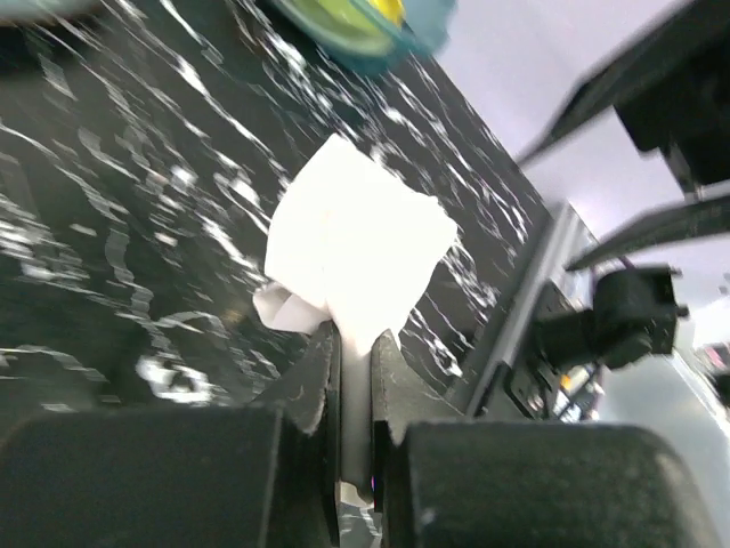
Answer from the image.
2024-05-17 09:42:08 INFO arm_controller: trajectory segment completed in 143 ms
- With the point at column 291, row 38 as zero, what's the depth of the point at column 491, row 255?
- Approx. 74 mm.
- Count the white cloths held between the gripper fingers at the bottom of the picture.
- There is one white cloth.
- Not the pixel distance, the real one: how far is the point at column 225, row 361 from the spot at column 357, row 234?
- Approx. 200 mm.
- How much farther away does the point at column 225, row 361 sit than the spot at column 357, row 234?
- Approx. 164 mm.
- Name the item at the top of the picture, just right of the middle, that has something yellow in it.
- A blue-green bowl or container
- Depth order question: does the point at column 84, row 81 come after the point at column 580, row 190 going away from the camera? Return a boolean.
- False
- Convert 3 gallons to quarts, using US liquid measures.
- 3 US gallons is 12 quarts.
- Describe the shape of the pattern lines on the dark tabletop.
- The lines are thin, irregular and branching, like veins in marble.
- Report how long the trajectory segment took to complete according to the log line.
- The trajectory segment took 143 ms.
